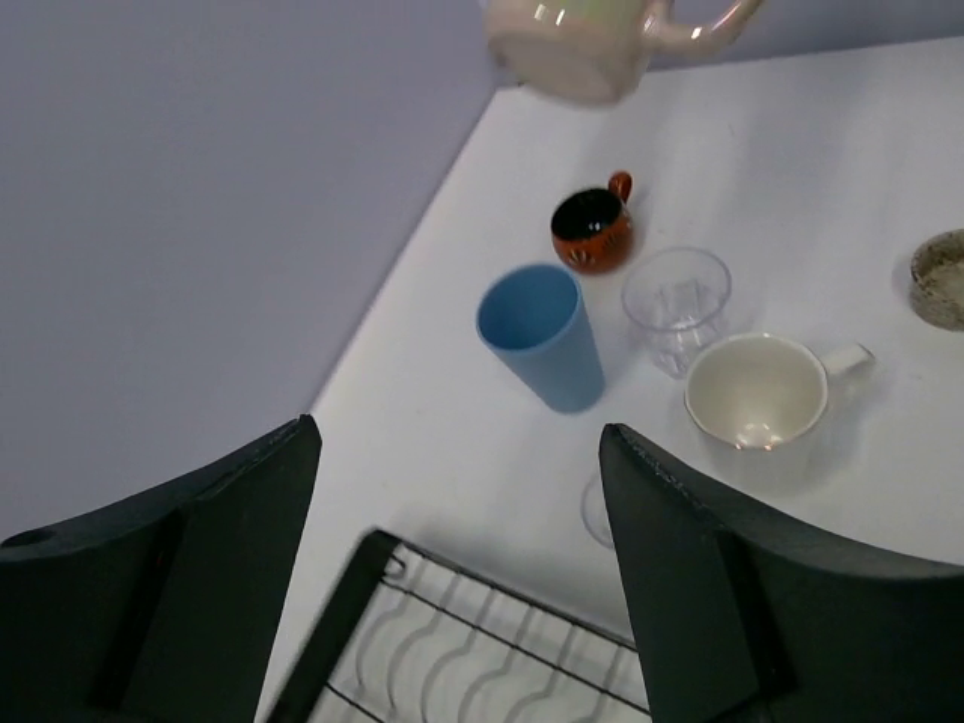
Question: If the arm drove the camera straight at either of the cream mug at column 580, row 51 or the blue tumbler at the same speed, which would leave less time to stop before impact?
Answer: the cream mug

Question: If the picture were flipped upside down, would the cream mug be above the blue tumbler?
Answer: no

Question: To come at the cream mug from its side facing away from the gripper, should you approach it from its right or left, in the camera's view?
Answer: right

